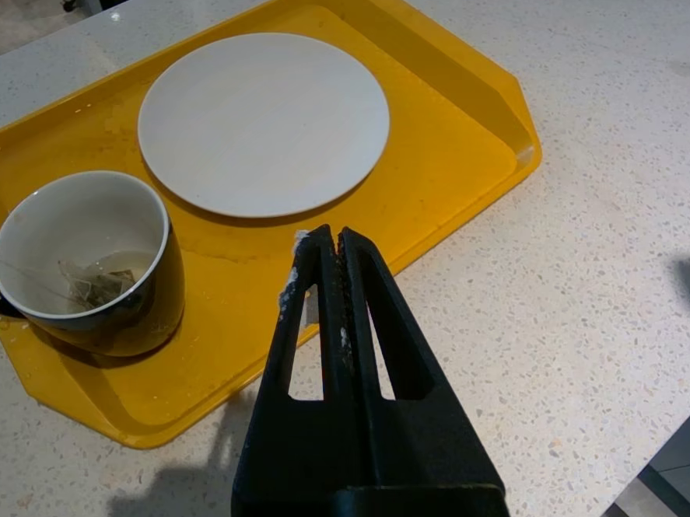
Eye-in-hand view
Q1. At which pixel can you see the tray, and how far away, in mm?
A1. 467,97, 447 mm

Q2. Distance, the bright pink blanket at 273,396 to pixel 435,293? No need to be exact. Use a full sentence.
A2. This image doesn't seem to have a bright pink blanket in it.

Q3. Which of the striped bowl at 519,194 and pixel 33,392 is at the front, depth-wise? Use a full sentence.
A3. I don't see the striped bowl anywhere in the frame.

